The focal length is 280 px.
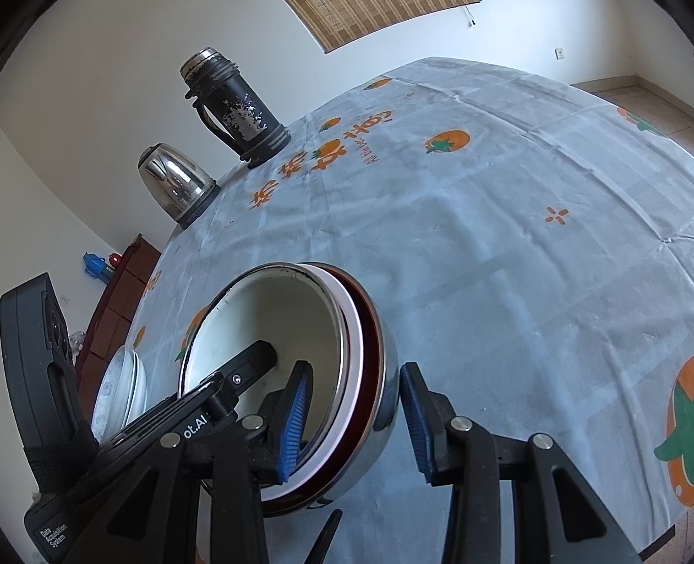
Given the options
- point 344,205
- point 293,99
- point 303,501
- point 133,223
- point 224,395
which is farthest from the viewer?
point 133,223

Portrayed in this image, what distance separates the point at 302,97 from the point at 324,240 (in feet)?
5.774

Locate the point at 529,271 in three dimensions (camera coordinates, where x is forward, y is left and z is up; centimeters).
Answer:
(14.7, -11.2, 0.8)

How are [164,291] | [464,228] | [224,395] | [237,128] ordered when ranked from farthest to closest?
1. [237,128]
2. [164,291]
3. [464,228]
4. [224,395]

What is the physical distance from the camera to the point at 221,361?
152 millimetres

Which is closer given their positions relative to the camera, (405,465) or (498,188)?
(405,465)

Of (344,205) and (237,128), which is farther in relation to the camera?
(237,128)

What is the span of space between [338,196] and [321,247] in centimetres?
7.8

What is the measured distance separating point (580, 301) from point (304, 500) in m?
0.166

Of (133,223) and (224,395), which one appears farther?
(133,223)

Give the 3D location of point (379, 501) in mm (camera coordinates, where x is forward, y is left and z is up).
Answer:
(114, -17, -115)

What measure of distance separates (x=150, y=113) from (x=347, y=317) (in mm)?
2267

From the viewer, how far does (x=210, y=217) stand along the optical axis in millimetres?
573

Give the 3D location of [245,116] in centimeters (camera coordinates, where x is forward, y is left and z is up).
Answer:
(52.3, 22.7, 37.2)

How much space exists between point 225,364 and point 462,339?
0.433 feet

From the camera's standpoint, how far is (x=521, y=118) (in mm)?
238

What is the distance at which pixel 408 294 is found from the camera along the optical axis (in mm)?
185

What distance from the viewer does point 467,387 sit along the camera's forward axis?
0.428 ft

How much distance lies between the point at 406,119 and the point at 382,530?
0.459 m

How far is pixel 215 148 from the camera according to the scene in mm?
1715

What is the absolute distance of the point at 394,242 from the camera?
0.221 meters

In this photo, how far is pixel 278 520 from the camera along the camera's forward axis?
0.128 m

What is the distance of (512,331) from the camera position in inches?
5.26
